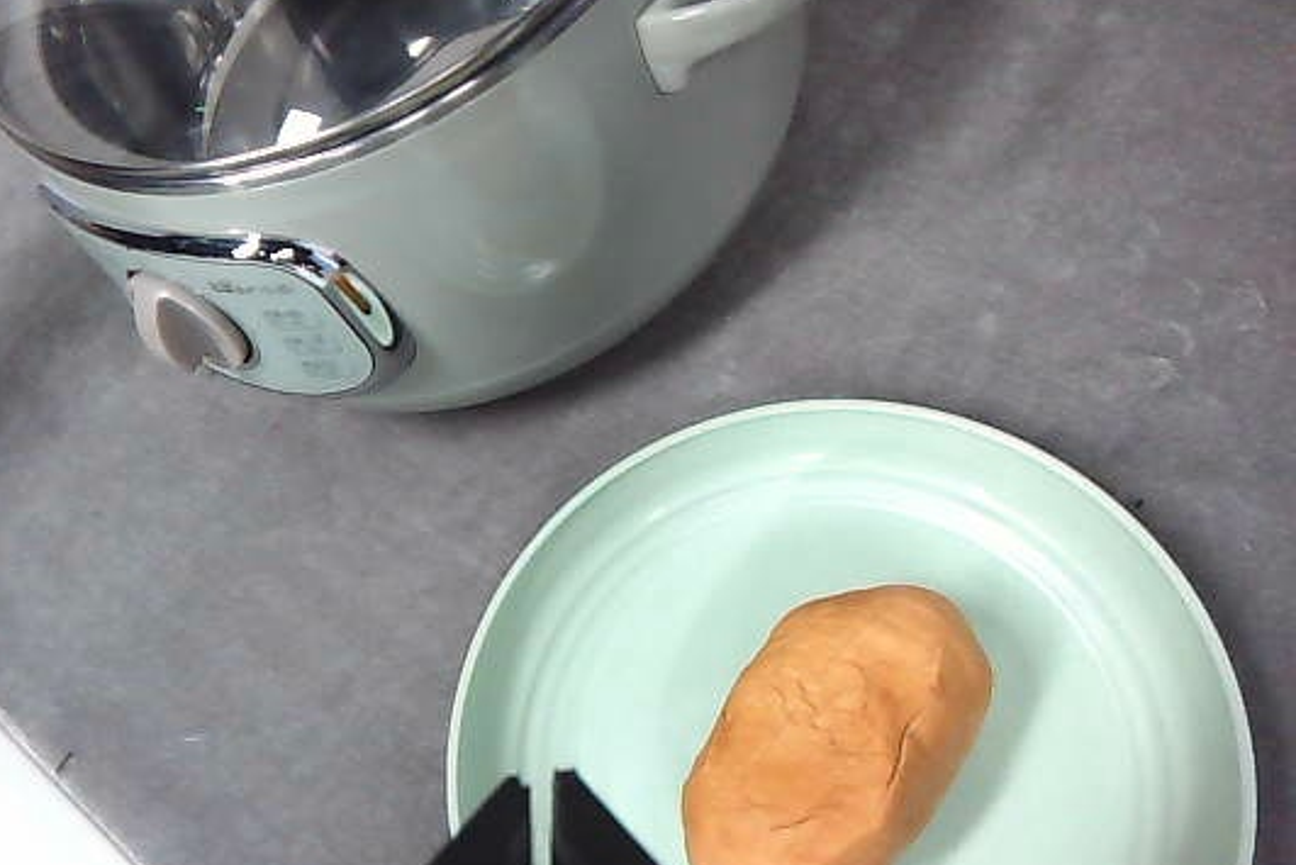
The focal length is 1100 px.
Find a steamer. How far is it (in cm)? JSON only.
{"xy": [398, 186], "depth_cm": 27.5}
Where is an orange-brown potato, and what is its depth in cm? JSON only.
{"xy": [834, 746], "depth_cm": 24.8}
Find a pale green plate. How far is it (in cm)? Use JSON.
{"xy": [1102, 600], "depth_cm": 28.9}
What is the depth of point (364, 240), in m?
0.29
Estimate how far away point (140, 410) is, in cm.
44.1
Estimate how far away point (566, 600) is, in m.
0.34
